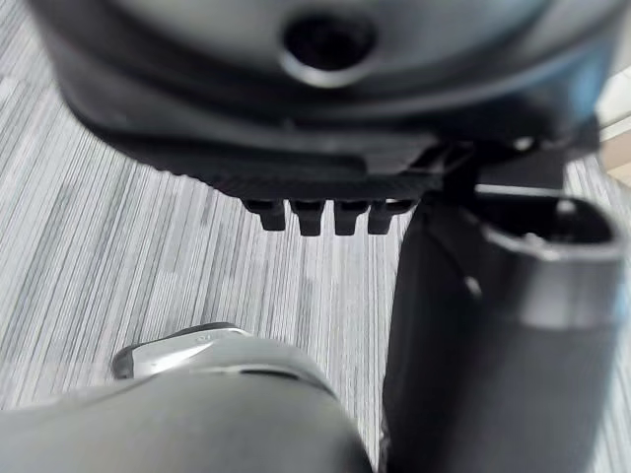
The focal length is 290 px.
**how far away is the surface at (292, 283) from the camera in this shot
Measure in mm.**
651

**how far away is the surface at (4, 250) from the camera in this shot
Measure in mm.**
473

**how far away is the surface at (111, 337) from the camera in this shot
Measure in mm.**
502

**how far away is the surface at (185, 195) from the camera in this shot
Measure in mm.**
603

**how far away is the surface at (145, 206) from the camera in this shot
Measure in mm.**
571

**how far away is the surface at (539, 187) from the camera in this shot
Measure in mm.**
42

